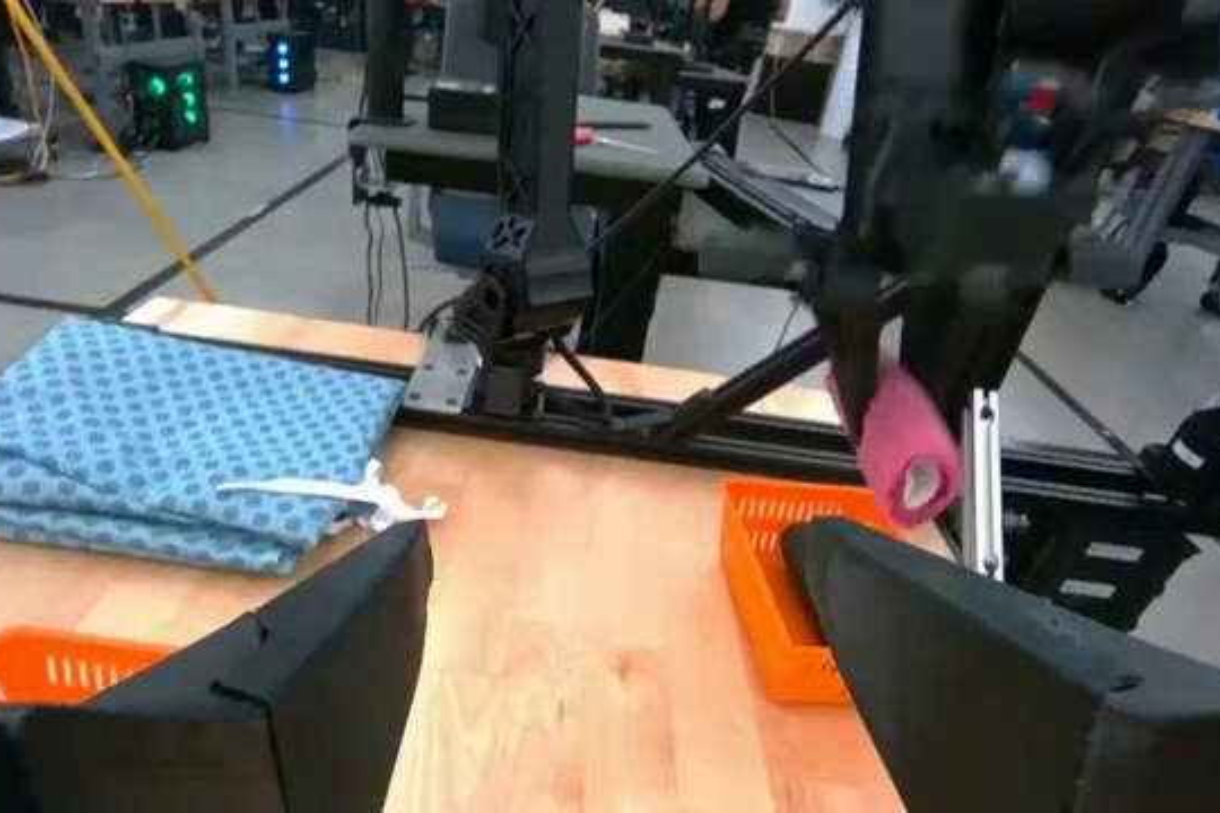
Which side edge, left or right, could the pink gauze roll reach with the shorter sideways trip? right
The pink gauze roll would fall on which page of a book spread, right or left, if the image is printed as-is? right
